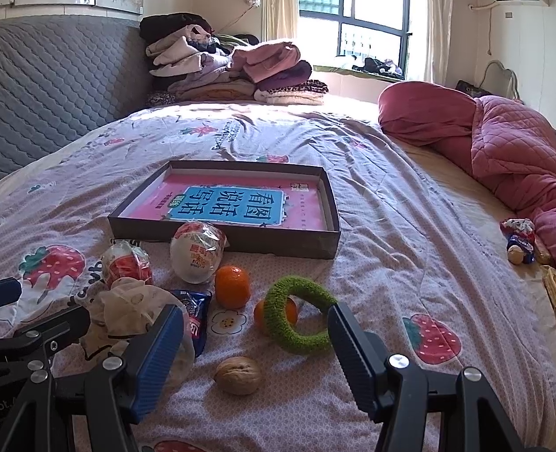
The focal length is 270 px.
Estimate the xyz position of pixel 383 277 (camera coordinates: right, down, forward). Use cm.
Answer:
(12.0, 5.7, 28.7)

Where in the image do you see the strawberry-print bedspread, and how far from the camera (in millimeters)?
(371, 203), 446 millimeters

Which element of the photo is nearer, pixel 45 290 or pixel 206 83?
pixel 45 290

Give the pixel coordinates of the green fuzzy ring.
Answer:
(298, 315)

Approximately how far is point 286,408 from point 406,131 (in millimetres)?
932

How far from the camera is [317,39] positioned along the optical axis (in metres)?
2.852

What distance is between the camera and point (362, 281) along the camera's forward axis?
288mm

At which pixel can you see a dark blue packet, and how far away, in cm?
[196, 313], 21.7 cm

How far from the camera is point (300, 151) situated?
2.131 ft

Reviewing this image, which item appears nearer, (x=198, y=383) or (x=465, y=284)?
(x=198, y=383)

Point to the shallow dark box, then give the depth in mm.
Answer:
(282, 241), 313 mm

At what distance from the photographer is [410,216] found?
1.381 ft

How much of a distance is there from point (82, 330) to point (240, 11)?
120.89 inches

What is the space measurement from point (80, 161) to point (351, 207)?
2.138 feet

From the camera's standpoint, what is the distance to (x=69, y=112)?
0.742 meters

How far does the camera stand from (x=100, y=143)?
0.664m

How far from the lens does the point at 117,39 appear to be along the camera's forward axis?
0.960 m

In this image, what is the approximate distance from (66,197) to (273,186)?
40.7cm

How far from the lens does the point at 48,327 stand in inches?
3.57

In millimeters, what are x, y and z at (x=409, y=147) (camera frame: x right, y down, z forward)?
(441, -262, 801)

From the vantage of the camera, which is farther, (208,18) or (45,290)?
(208,18)
